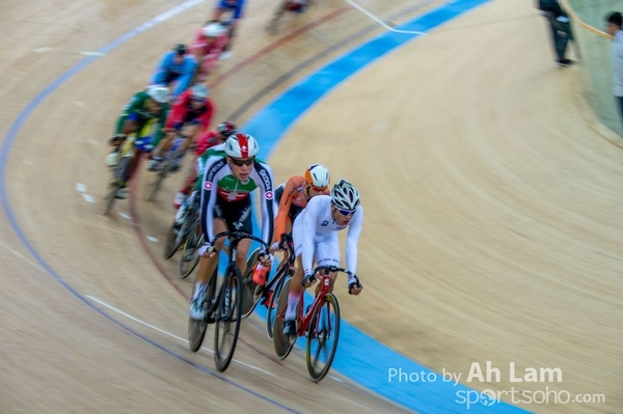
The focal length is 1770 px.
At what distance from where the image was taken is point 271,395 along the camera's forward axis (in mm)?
11570

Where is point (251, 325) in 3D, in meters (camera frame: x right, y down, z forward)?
(-0.48, 0.96, 14.37)

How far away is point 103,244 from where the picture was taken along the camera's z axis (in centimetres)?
1598

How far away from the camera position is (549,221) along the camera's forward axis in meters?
17.6

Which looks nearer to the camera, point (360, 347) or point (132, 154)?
point (360, 347)

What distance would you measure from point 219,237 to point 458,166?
8232 millimetres

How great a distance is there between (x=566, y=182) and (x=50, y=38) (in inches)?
370

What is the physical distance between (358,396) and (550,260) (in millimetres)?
4415

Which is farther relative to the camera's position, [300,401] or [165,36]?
[165,36]

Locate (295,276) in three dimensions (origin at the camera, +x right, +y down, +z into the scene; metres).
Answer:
(-0.11, 0.49, 12.48)

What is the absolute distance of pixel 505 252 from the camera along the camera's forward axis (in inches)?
657

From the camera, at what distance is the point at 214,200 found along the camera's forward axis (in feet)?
40.4

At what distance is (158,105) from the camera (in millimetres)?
16750

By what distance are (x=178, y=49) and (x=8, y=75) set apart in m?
3.81

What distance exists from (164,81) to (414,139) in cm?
311

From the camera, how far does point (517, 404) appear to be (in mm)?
12687

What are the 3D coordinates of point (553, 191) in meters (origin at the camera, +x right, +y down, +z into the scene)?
(2.54, -0.16, 18.56)

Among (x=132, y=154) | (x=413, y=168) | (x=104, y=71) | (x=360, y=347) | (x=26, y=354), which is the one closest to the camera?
(x=26, y=354)

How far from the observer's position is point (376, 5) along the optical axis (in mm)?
30187

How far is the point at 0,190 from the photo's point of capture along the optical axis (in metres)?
17.5

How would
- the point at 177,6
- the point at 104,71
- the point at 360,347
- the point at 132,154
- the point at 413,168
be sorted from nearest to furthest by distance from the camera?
the point at 360,347 → the point at 132,154 → the point at 413,168 → the point at 104,71 → the point at 177,6

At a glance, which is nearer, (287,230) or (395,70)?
(287,230)

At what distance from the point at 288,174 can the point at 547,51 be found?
6888mm
